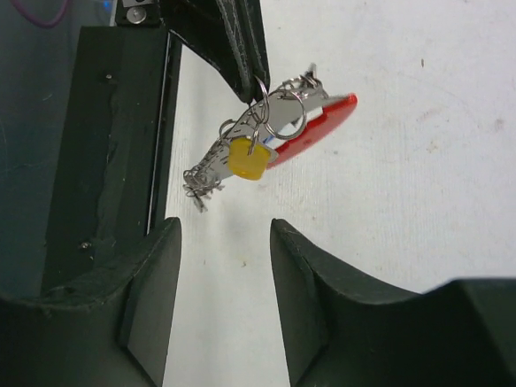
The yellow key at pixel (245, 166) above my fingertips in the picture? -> yes
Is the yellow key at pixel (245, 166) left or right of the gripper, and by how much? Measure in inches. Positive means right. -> +0.4
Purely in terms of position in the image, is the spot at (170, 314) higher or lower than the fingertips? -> lower
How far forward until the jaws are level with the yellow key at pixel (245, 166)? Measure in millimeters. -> 39
